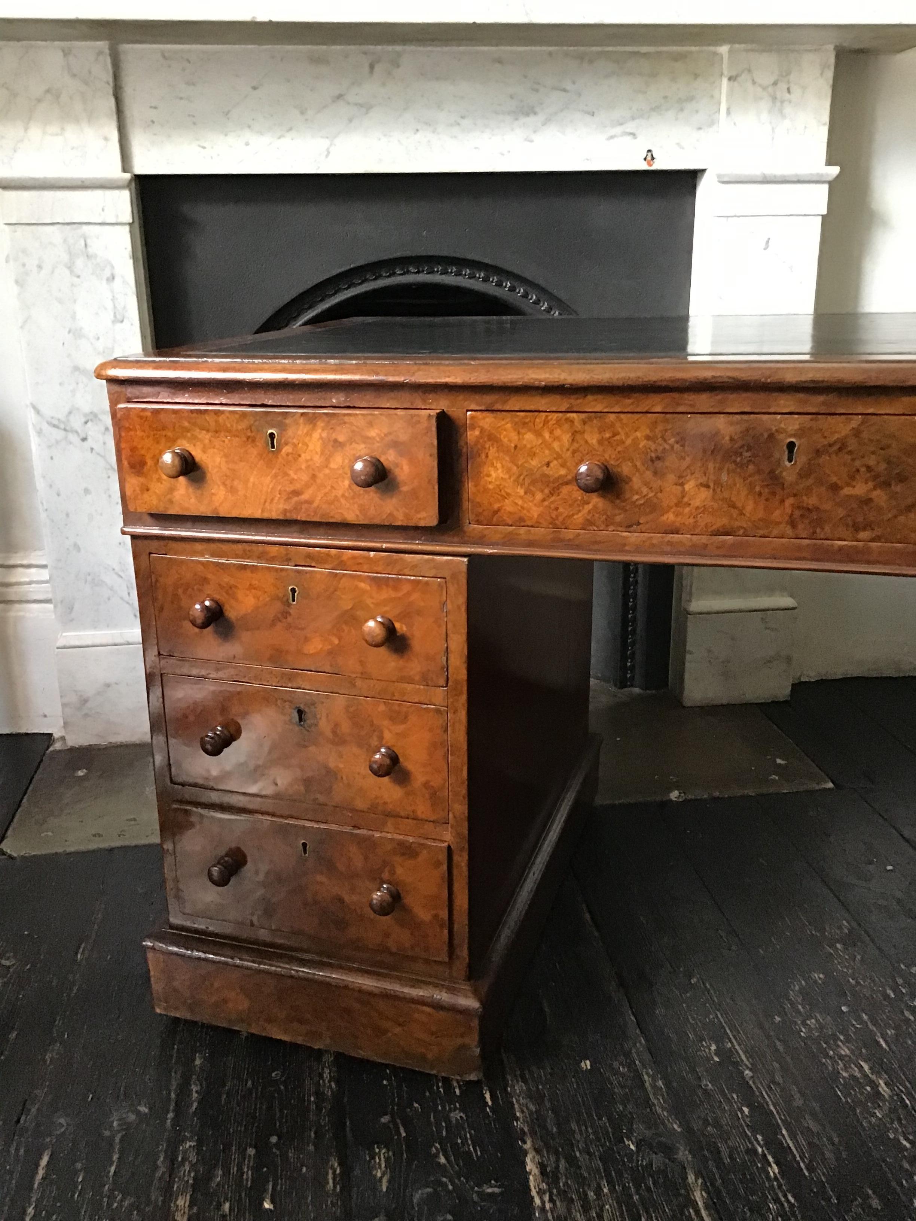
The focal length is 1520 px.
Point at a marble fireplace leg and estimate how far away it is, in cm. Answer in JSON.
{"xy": [753, 277], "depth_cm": 257.6}
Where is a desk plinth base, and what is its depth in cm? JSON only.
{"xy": [371, 995], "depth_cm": 189.6}
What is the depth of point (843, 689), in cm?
286.9
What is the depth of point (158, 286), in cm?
259.1
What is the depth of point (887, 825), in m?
2.375
